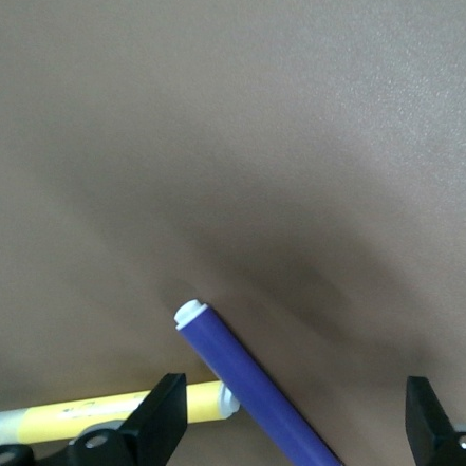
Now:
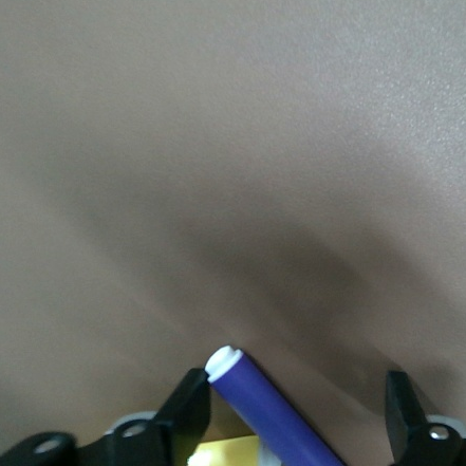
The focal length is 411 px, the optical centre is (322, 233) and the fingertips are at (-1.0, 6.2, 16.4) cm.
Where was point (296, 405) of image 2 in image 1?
[256, 356]
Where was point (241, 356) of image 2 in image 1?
[206, 308]
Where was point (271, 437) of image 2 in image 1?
[232, 383]
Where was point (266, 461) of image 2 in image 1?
[227, 401]
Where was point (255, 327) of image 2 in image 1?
[223, 286]
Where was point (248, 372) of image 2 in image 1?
[213, 322]
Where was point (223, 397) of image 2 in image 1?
[190, 345]
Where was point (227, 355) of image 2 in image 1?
[194, 307]
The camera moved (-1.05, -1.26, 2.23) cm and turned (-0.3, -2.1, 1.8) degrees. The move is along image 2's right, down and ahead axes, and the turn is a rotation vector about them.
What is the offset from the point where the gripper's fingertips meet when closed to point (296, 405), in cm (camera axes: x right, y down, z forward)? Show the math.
Same point in image 1: (256, 356)
Lens distortion: small
Without the rotation = (256, 356) rotated by (0.3, 2.1, -1.8) degrees = (275, 355)
Shift in y = 355 - 405 = -50 px
Pixels from centre = 355 - 233 = 122 px
Depth = (focal length · move down - pixels from centre · move ahead) / shift = (411 · (-1.26) - 122 · 2.23) / (-50) = (-517.86 - 272.06) / (-50) = -789.92 / (-50) = 15.8 cm
Right of the camera = (x - centre x) · depth / focal length = (296 - 322) · 15.8 / 411 = -1.0 cm
Down from the camera = (y - centre y) · depth / focal length = (405 - 233) · 15.8 / 411 = 6.6 cm
From the fingertips = (right, down, depth) - fingertips = (-1.0, 6.6, 15.8) - (-1.0, 6.2, 16.4) = (0.0, 0.4, -0.6) cm
Between the fingers? yes
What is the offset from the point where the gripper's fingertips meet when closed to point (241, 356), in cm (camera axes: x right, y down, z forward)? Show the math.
Same point in image 1: (206, 308)
Lens distortion: small
Without the rotation = (206, 308) rotated by (0.3, 2.1, -1.8) degrees = (225, 308)
Shift in y = 308 - 356 = -48 px
Pixels from centre = 308 - 233 = 75 px
Depth = (focal length · move down - pixels from centre · move ahead) / shift = (411 · (-1.26) - 75 · 2.23) / (-48) = (-517.86 - 167.25) / (-48) = -685.11 / (-48) = 14.3 cm
Right of the camera = (x - centre x) · depth / focal length = (241 - 322) · 14.3 / 411 = -2.8 cm
Down from the camera = (y - centre y) · depth / focal length = (356 - 233) · 14.3 / 411 = 4.3 cm
From the fingertips = (right, down, depth) - fingertips = (-2.8, 4.3, 14.3) - (-1.0, 6.2, 16.4) = (-1.8, -1.9, -2.1) cm
Between the fingers? no
